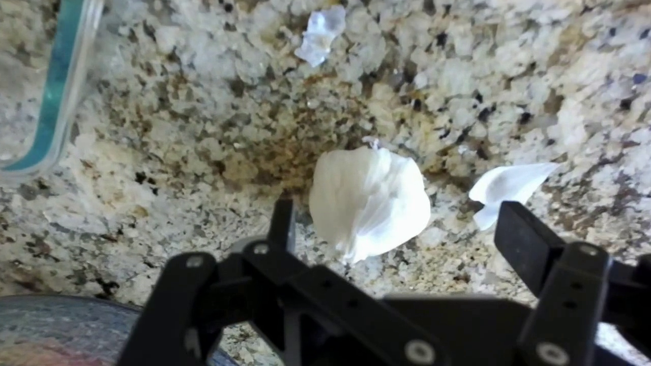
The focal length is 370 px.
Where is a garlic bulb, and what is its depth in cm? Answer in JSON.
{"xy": [369, 200], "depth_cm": 16.6}
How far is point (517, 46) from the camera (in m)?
0.168
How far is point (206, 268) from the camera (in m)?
0.104
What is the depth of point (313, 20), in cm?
16.5
